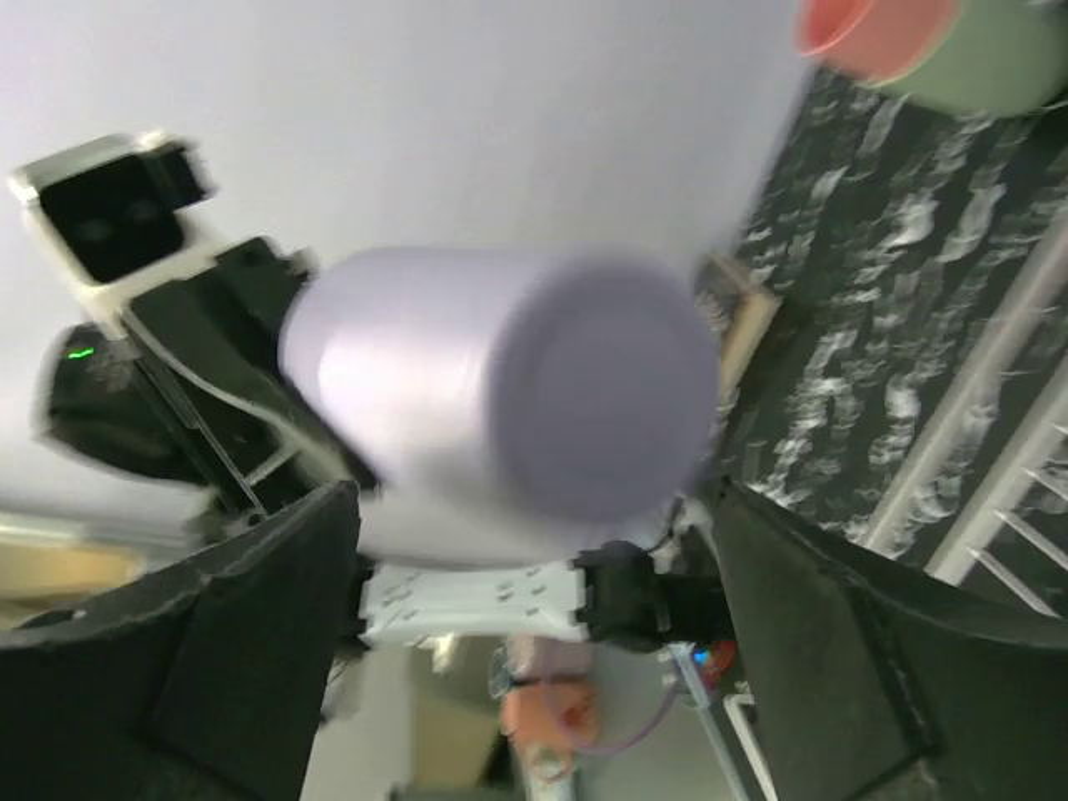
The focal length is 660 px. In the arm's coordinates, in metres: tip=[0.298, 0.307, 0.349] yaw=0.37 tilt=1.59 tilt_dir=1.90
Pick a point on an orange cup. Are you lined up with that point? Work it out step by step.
Orange cup: pixel (870, 40)
Where the gripper would land if lowered straight down: (532, 492)
Offset right in the picture: about 0.061 m
Offset up in the picture: about 0.316 m
Picture right, in the arm's axes = (cos(yaw), sin(yaw)) = (cos(0.37), sin(0.37)) = (0.932, 0.362)
Picture up, in the arm's axes = (-sin(yaw), cos(yaw)) = (-0.362, 0.932)
Move = offset right * picture right + offset up * picture up = 0.061 * (0.932, 0.362) + 0.316 * (-0.362, 0.932) = (-0.058, 0.317) m
Goal = tip + move = (0.298, 0.307) + (-0.058, 0.317) = (0.240, 0.624) m
Distance to move = sqrt((-0.058)^2 + 0.317^2) = 0.322 m
Lined up (within 0.02 m)? 0.322 >= 0.02, so no
